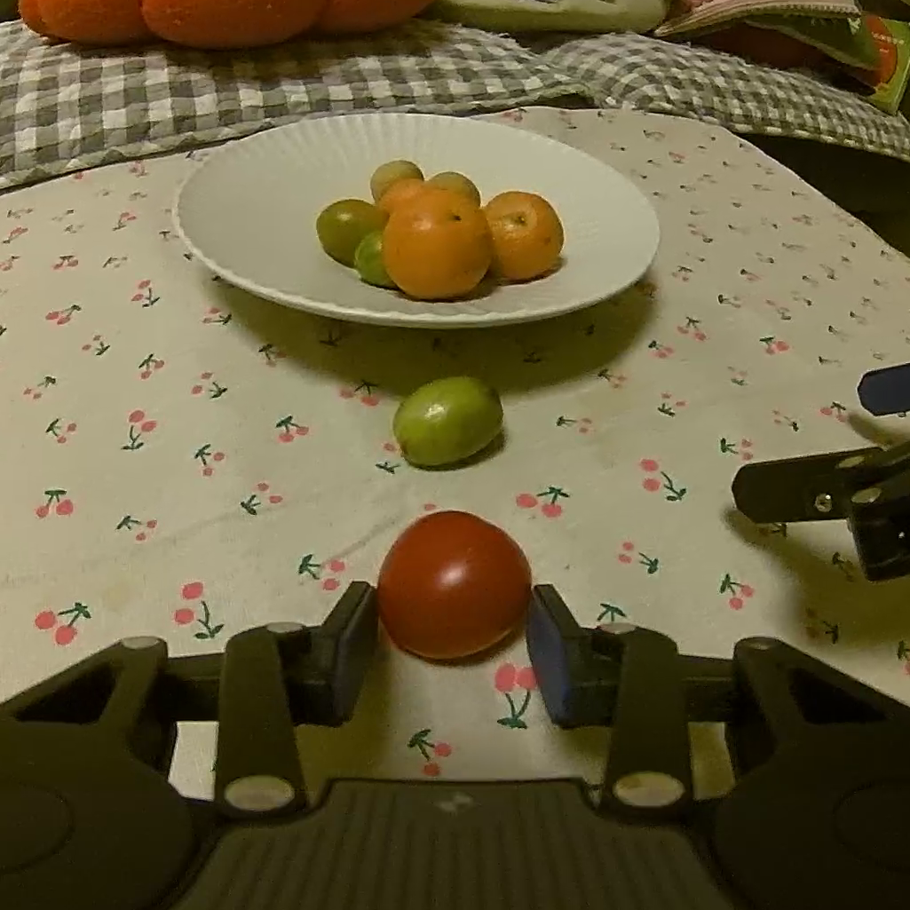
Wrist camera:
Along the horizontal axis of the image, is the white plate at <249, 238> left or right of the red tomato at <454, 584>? left
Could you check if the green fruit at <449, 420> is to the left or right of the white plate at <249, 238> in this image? right
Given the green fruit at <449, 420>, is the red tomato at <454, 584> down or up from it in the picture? down
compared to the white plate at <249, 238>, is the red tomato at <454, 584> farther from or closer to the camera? closer
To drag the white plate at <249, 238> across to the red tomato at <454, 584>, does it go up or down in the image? down
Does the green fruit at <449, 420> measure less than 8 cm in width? yes
